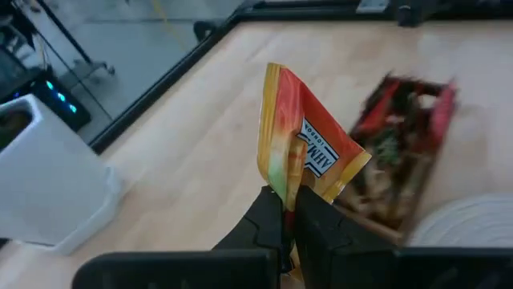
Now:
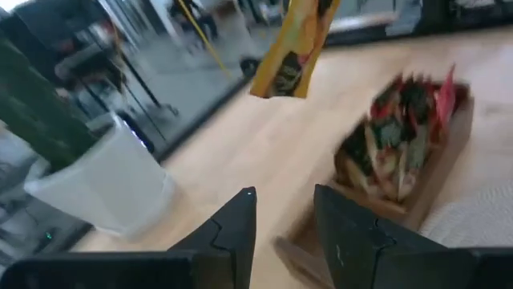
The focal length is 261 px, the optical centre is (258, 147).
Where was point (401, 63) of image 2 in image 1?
[375, 45]
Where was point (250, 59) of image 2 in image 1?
[205, 24]
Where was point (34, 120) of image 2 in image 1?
out of view
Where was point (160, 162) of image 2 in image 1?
[99, 151]
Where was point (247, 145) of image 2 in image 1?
[207, 133]
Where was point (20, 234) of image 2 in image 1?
out of view
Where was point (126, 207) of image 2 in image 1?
[56, 220]
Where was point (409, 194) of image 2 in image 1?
[402, 216]
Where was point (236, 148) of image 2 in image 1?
[194, 137]
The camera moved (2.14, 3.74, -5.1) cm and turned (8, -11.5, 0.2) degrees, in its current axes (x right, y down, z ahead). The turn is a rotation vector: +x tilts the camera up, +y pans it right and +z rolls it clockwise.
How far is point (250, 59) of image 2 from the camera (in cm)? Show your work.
Match in image 1: (205, 24)
Lens distortion: small
With the camera's turn undone = (205, 24) rotated by (-8, 11.5, -0.2) degrees = (259, 68)
Shift in x = 259 - 250 = 9 px, too small to triangulate
Estimated depth ≈ 69.2 cm
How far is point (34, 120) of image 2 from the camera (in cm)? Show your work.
Match in image 1: out of view, so can't triangulate
Estimated depth ≈ 28.9 cm
